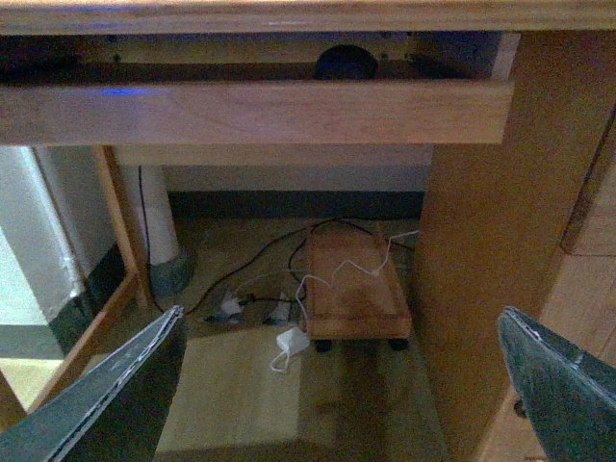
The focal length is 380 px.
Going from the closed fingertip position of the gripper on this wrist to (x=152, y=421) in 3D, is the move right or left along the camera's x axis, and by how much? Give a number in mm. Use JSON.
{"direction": "left", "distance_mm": 42}

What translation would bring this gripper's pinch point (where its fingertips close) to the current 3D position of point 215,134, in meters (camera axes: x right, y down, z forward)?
(-0.085, -0.106, 0.216)

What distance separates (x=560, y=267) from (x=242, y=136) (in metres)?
0.354

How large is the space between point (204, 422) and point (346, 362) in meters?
0.346

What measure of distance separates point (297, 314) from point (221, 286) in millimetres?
270

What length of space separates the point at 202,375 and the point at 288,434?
0.250 metres

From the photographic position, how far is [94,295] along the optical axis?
106.9 cm

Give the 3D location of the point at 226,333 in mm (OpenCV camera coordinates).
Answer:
(-215, 258, 1007)

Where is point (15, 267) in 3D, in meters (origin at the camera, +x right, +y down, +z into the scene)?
(-0.647, 0.070, 0.839)

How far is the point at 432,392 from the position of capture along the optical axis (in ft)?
2.731

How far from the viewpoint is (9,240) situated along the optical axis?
81.2 cm

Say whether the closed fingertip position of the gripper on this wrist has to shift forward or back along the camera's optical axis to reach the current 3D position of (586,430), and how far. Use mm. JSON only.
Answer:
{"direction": "back", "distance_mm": 26}

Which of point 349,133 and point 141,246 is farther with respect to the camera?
point 141,246

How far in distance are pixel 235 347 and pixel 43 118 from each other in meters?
0.759

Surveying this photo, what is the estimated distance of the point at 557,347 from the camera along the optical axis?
0.082 meters

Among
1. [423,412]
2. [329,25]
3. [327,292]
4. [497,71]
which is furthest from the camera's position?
[327,292]

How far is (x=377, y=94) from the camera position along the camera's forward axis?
30.5cm

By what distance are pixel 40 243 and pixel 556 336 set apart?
1.052 meters

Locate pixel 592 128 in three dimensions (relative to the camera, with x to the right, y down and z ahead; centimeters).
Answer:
(25.9, -9.8, 34.6)

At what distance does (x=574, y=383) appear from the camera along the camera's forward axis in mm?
76

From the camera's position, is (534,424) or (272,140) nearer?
(534,424)

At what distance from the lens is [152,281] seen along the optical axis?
114.3cm

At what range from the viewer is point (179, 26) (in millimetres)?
259

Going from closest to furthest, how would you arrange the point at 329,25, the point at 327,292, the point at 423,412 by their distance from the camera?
the point at 329,25, the point at 423,412, the point at 327,292

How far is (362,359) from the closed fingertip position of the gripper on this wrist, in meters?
0.889

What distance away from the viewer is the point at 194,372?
914 millimetres

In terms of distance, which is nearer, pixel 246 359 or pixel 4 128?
pixel 4 128
